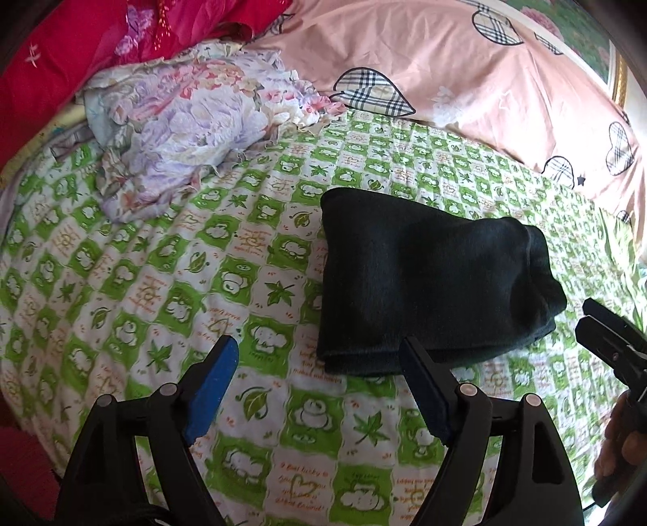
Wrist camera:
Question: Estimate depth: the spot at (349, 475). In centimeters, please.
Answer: 11.9cm

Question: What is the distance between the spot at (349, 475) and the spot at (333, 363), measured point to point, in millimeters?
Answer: 79mm

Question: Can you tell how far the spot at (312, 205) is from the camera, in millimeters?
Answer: 285mm

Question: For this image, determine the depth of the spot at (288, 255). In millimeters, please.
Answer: 236mm

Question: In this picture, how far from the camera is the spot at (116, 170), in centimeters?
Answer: 22.9cm

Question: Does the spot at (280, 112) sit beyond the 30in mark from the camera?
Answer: no

